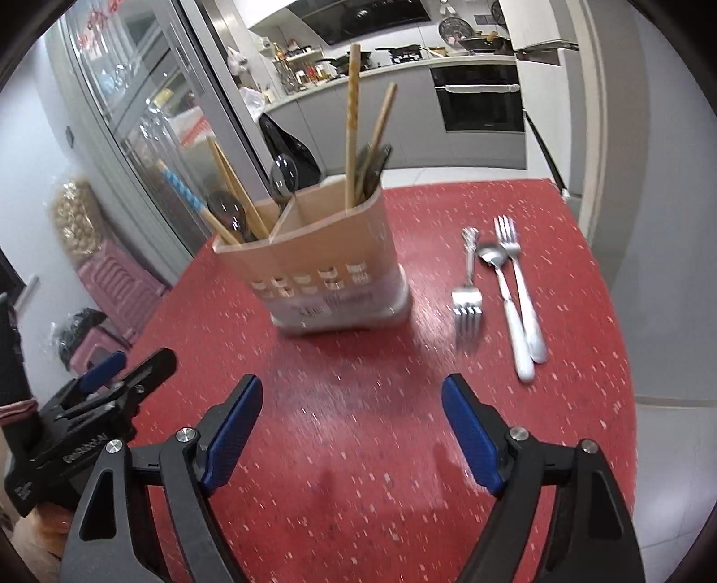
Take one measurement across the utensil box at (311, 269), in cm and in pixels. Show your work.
Real span ≈ 13.8 cm
Edge pixels: (291, 199), (328, 330)
Apparent span = sqrt((328 - 291)^2 + (330 - 199)^2) = 136 px
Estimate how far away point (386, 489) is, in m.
0.175
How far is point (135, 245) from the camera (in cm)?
113.5
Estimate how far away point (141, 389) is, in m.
0.118
